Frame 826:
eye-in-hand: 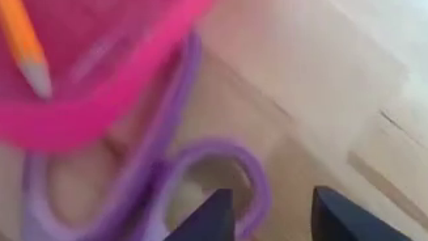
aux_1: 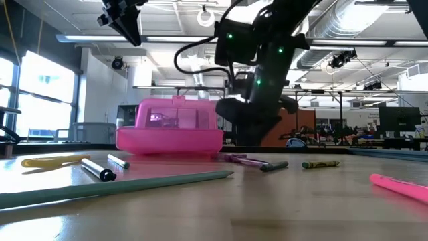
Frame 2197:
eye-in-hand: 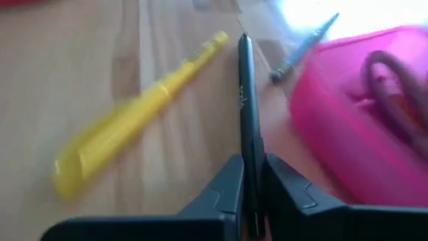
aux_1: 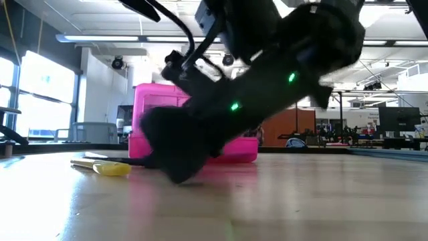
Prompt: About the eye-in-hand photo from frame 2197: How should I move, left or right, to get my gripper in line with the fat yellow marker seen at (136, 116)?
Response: left

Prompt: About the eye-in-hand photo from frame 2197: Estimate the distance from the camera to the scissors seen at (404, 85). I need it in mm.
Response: approx. 134 millimetres

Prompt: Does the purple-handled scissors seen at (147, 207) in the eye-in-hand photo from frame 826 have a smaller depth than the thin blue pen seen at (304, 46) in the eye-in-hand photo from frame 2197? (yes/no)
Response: yes

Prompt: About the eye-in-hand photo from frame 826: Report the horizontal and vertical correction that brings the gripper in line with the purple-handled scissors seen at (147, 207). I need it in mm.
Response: left by 35 millimetres, down by 10 millimetres

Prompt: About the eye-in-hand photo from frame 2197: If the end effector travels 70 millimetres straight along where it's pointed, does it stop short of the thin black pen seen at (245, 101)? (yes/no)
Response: no

